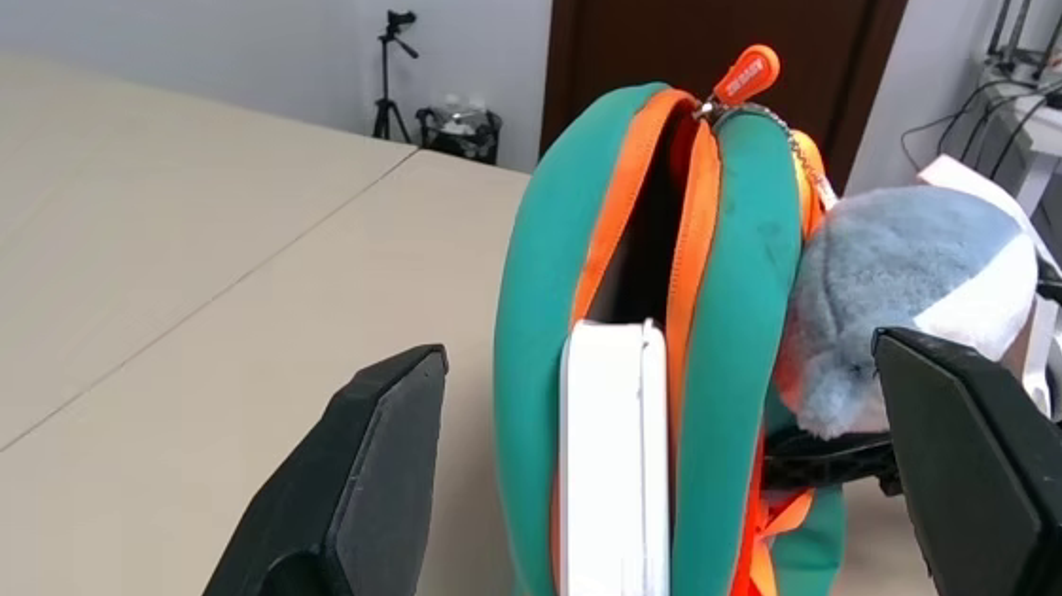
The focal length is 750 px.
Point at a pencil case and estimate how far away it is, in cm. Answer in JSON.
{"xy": [614, 473], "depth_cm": 20.3}
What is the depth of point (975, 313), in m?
0.21
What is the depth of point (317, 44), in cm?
214.8
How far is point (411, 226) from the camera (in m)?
0.66
